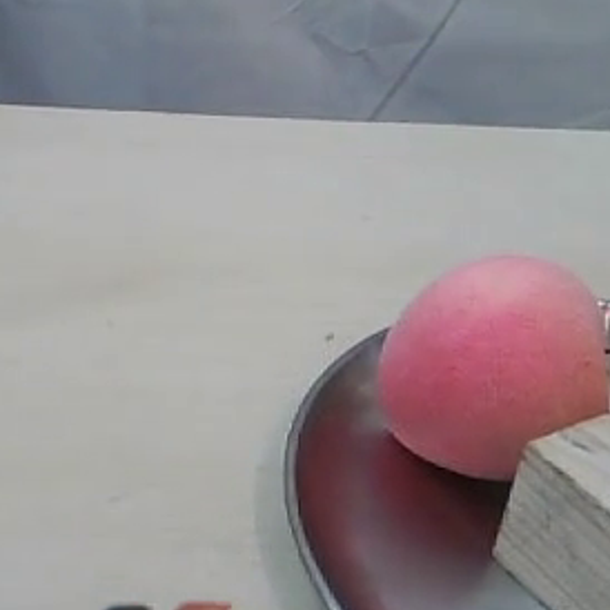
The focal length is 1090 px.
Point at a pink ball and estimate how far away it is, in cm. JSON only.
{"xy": [495, 361], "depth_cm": 36.7}
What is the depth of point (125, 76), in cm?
82.4
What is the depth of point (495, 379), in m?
0.367
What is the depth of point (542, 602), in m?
0.356
